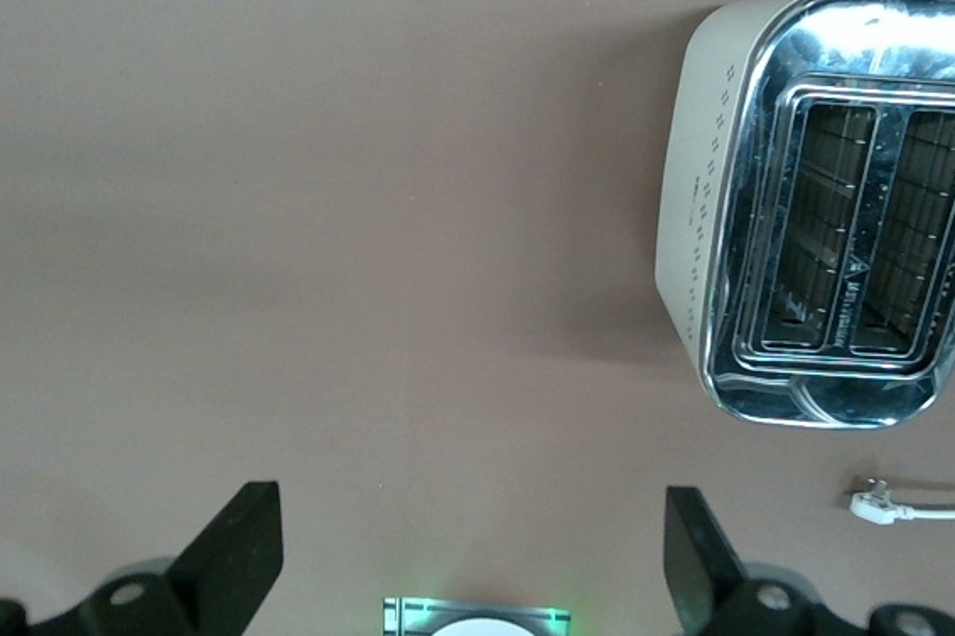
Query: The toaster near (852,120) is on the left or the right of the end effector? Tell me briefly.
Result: Should be right.
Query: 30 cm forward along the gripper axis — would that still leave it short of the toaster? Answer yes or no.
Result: No
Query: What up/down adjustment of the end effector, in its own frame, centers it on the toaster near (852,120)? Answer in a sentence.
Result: Move 11.3 cm up.
